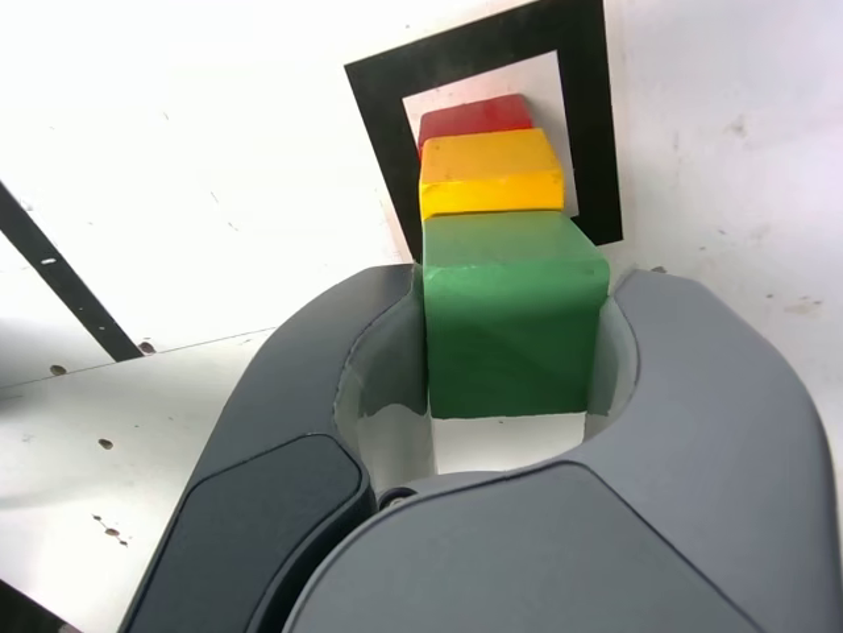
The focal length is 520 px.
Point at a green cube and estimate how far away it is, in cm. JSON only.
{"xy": [509, 323], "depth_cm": 10.5}
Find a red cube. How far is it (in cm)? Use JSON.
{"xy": [472, 120], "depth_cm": 19.5}
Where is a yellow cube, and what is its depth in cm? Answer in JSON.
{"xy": [491, 170], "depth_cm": 13.8}
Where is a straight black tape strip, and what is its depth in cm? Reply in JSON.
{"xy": [61, 269], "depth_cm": 26.2}
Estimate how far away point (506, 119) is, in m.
0.189
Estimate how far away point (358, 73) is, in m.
0.200
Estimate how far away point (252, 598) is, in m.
0.057
